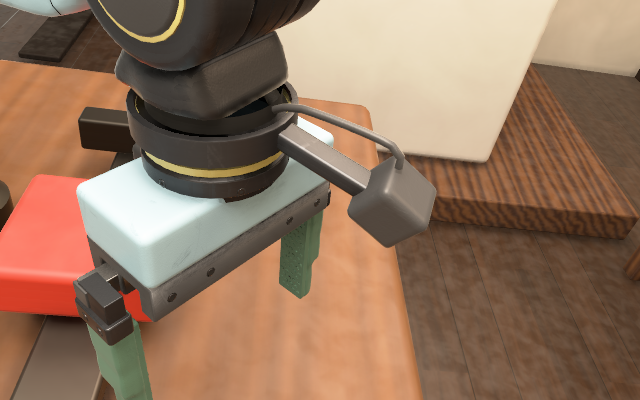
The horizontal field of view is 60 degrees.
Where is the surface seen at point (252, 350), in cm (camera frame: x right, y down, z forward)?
(-6.0, 13.5, 49.4)

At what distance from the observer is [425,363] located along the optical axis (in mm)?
1478

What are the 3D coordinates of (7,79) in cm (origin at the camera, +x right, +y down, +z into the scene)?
(-43.1, -16.6, 76.1)

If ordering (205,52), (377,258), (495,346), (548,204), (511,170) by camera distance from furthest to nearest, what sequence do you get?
(511,170) → (548,204) → (495,346) → (377,258) → (205,52)

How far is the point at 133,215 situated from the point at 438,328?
1.471 metres

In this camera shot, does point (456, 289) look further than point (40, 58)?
No

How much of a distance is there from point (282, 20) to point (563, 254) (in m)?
1.935

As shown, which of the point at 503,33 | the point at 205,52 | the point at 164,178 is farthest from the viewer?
the point at 503,33

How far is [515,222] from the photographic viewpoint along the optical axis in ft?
6.399

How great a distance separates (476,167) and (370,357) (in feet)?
5.343

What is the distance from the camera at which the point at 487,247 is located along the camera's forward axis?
187.9 cm

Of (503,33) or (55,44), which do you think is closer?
(503,33)

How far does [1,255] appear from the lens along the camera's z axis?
1.342ft

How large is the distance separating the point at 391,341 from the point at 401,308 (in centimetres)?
4.6

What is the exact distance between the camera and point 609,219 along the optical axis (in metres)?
1.954

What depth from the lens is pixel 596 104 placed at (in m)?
2.884

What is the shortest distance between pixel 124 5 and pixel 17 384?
34.1 centimetres

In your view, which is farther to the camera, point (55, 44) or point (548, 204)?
point (55, 44)

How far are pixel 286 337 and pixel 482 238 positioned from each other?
59.89 inches

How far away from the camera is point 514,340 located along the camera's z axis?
158.7cm

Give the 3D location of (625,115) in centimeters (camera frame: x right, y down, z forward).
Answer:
(157.3, -43.5, 283.9)

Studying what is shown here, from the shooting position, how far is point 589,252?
194.6 centimetres

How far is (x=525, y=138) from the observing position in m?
2.248
